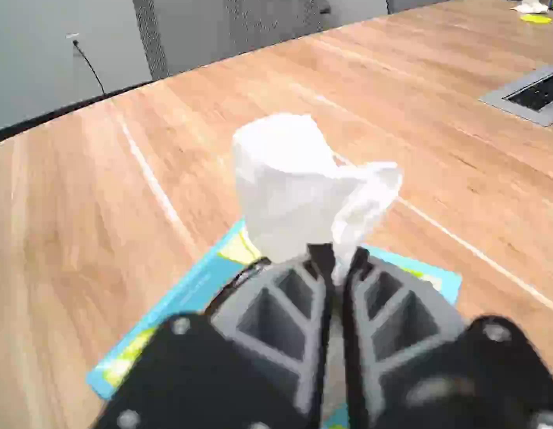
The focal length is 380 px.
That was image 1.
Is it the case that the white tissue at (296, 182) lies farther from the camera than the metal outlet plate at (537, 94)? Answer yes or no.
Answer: no
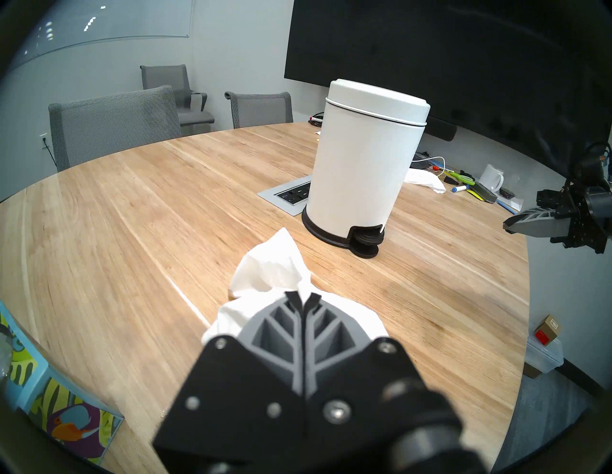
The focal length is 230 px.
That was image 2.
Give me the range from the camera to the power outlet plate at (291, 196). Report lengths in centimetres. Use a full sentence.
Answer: Looking through the camera, the power outlet plate at (291, 196) is about 57.2 cm away.
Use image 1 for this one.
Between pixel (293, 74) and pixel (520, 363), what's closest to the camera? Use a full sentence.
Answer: Of pixel (293, 74) and pixel (520, 363), the camera is closer to pixel (520, 363).
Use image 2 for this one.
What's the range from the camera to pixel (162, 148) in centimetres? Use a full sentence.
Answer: Pixel (162, 148) is at a depth of 69.7 cm.
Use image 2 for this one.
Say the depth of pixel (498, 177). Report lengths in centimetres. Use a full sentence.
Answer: From the lens, pixel (498, 177) is about 86.1 cm away.
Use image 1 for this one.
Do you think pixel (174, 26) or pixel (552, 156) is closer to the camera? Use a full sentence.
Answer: The nearer to the camera, of pixel (174, 26) and pixel (552, 156), is pixel (552, 156).
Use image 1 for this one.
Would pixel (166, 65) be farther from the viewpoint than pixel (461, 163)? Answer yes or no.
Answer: yes
